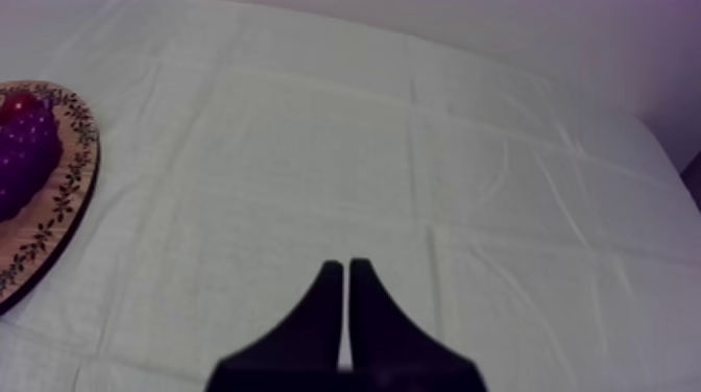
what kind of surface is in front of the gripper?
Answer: it's a flat surface covered with a pale, creased cloth.
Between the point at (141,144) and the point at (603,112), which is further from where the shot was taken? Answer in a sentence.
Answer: Comparing how far the point at (603,112) and the point at (141,144) are from the camera, the farther is the point at (603,112).
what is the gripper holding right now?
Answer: nothing, it's empty
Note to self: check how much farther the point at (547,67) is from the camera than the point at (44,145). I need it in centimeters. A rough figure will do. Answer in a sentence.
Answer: The front-to-back separation from the point at (44,145) back to the point at (547,67) is 37 cm.
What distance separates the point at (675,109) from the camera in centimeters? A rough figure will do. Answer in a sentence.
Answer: In camera coordinates, the point at (675,109) has a depth of 67 cm.
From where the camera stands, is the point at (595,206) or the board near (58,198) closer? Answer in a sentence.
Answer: Between the point at (595,206) and the board near (58,198), the one more in the foreground is the board near (58,198).
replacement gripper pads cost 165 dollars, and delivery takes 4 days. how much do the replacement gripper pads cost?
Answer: the replacement gripper pads cost 165 dollars.
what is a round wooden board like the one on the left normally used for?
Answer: serving or holding food
